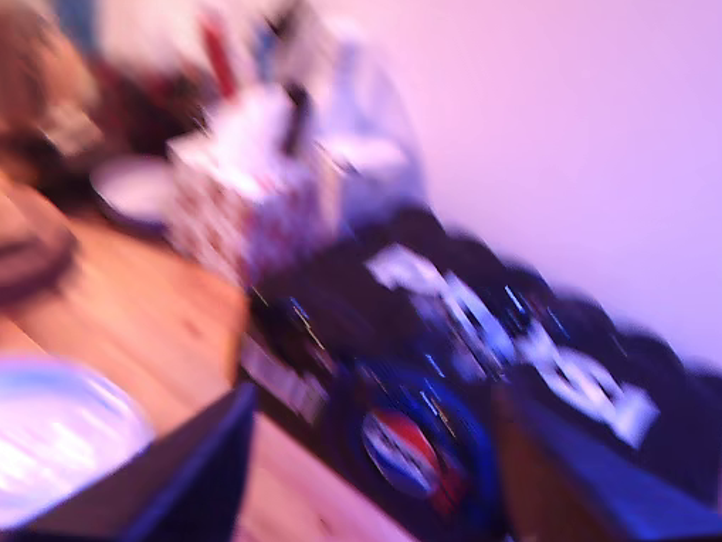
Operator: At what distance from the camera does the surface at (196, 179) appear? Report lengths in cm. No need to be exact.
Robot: 67 cm
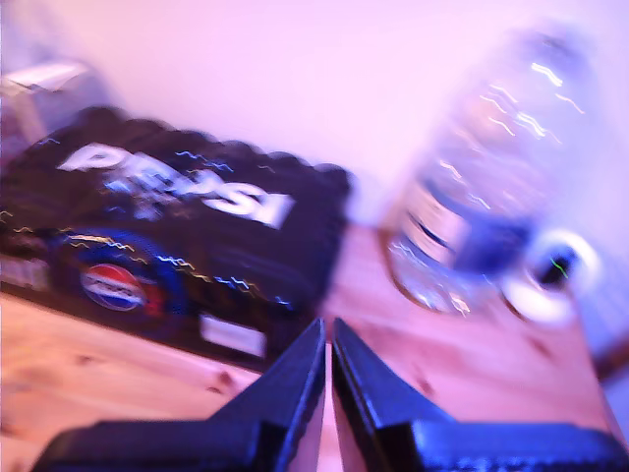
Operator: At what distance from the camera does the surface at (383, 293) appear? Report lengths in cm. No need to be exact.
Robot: 59 cm
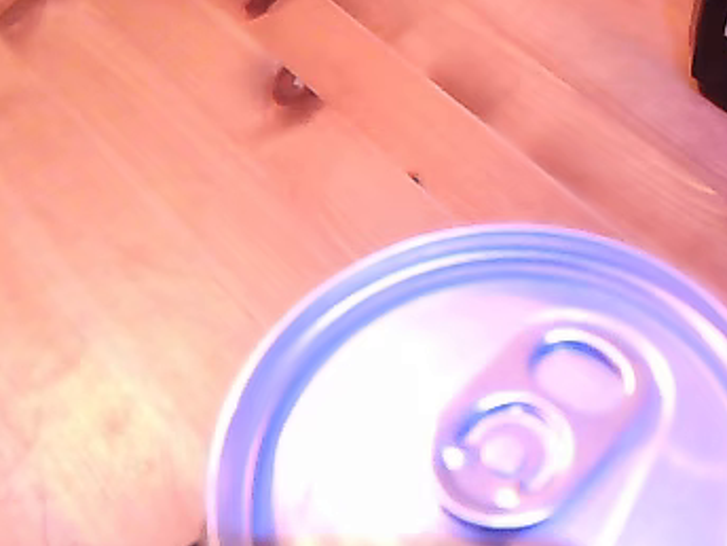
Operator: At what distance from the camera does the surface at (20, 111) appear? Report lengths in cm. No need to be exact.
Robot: 48 cm
